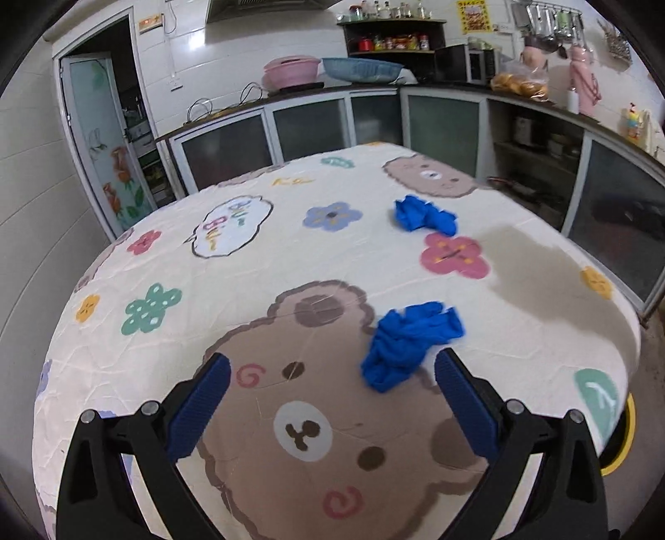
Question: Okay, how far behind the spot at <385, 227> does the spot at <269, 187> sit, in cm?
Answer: 15.5 cm

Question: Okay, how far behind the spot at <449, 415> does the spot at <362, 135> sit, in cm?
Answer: 124.9 cm

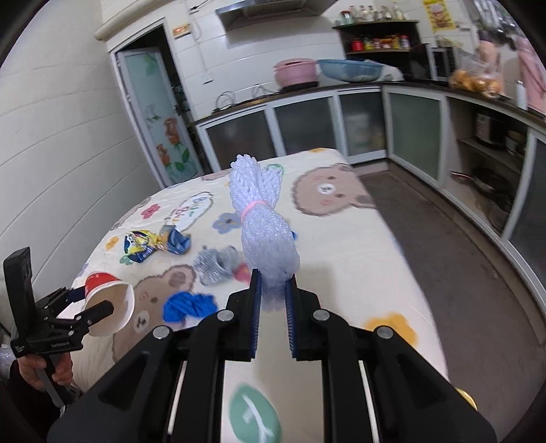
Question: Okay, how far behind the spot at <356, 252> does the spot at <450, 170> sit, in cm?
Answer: 56.7 cm

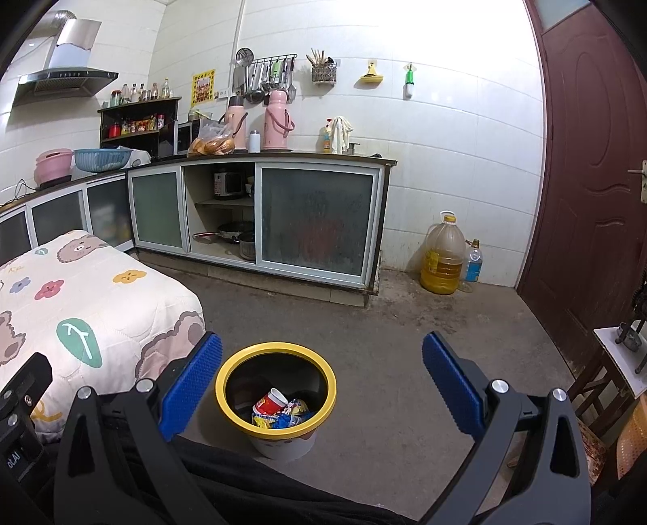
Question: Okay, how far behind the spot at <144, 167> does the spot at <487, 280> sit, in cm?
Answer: 30.7 cm

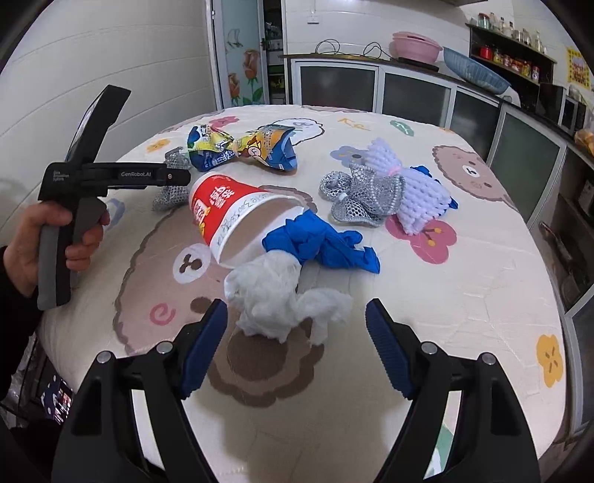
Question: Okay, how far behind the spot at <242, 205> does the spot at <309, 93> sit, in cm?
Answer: 98.9 cm

